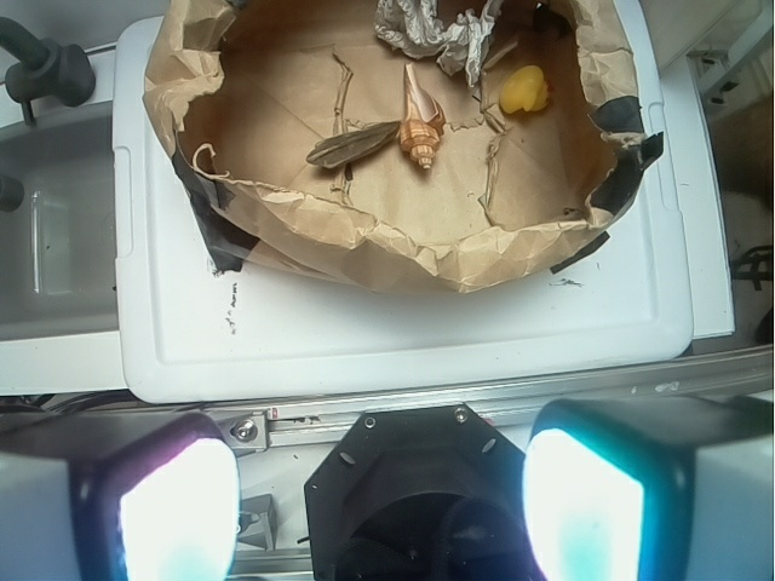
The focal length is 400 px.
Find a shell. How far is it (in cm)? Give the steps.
Location: (420, 132)
Edge pixels: (404, 115), (444, 118)
Apparent span = √((444 − 404)² + (118 − 115)²) = 40 px
Actual span ≈ 2.7 cm
Depth = focal length × actual span / apparent span = 400 × 2.7 / 40 = 27.0 cm
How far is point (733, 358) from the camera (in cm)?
27.7
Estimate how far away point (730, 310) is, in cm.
28.0
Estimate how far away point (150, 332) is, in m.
0.282
